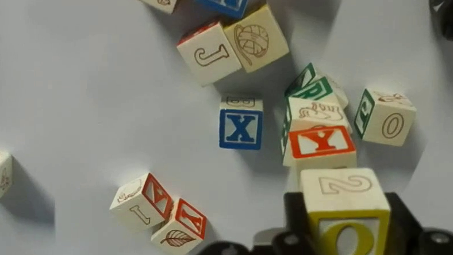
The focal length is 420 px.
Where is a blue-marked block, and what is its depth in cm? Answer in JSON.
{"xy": [242, 122], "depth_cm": 28.1}
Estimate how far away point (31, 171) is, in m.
0.33
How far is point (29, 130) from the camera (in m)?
0.31
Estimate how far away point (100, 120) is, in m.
0.31
